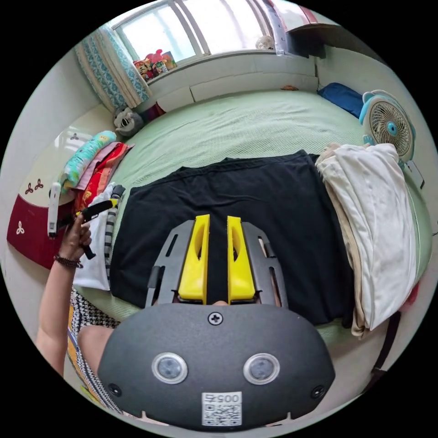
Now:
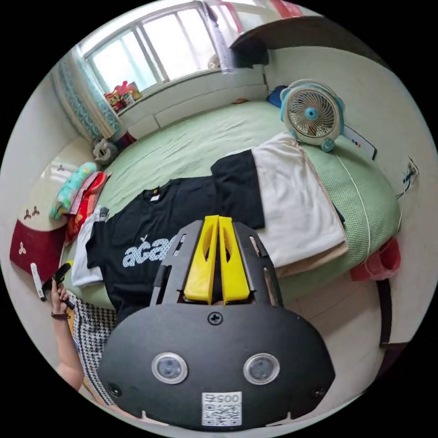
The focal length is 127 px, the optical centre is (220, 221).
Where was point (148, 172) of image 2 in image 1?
[184, 145]
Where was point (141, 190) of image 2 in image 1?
[175, 168]
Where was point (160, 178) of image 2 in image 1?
[206, 155]
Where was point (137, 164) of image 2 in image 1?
[167, 136]
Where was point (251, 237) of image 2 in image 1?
moved
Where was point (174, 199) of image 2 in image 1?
[235, 190]
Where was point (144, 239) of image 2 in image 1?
hidden
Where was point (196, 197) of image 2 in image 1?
[278, 196]
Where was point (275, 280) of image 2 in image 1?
on the gripper
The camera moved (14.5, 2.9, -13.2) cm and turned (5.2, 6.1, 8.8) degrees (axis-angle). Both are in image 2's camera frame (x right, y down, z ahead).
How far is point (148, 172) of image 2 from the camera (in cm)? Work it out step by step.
Same point in image 1: (184, 145)
Lens distortion: too large to triangulate
Depth: about 54.4 cm
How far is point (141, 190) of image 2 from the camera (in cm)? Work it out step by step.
Same point in image 1: (175, 168)
Lens distortion: too large to triangulate
Depth: about 47.5 cm
